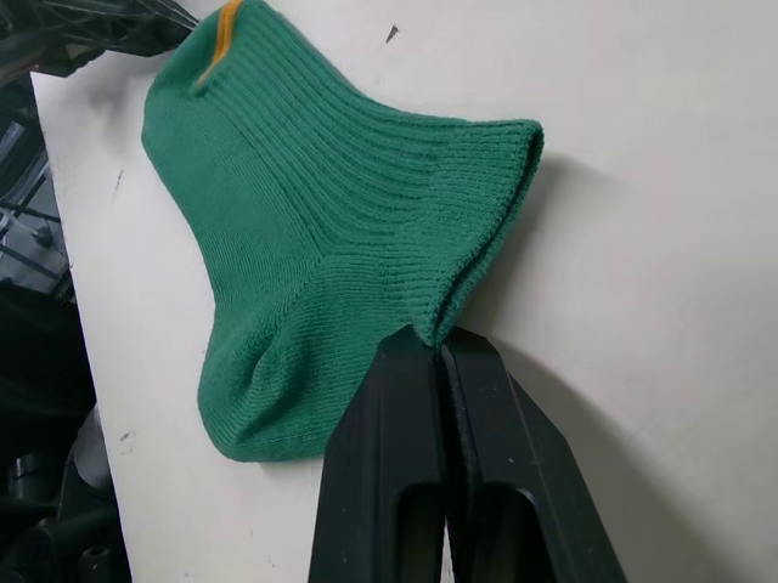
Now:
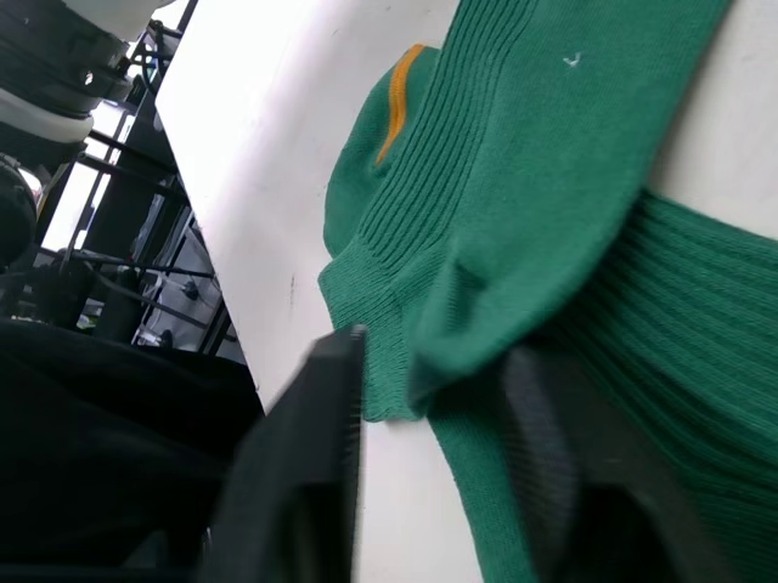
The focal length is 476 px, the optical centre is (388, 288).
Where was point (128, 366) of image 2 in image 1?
out of view
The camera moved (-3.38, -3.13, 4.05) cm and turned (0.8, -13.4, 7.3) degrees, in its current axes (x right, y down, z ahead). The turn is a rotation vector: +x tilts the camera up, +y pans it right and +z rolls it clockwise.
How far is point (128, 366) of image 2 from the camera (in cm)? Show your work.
Match in image 1: out of view, so can't triangulate
Depth by eye ≈ 75.2 cm
